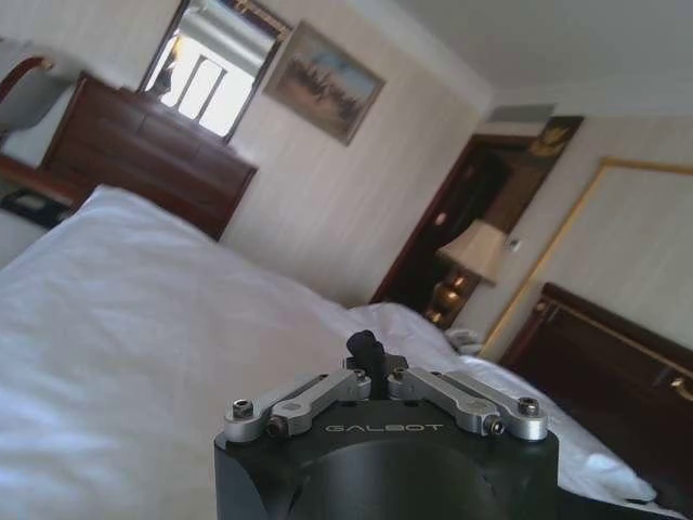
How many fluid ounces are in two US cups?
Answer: Two US cups equal 16 US fluid ounces.
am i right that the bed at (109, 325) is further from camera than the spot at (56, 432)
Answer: Yes.
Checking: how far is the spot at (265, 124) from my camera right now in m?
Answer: 3.32 metres.
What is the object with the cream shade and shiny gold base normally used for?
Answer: Lighting a room
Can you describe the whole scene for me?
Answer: The photo shows a tilted view of a bedroom that looks like a hotel room, with white bedding filling much of the left and middle. A mirror and a framed picture hang on the pale wall, and a lamp stands beyond the bed near a dark wooden door frame. A black and silver gripper is at the bottom of the view.
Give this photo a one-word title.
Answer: Bedroom
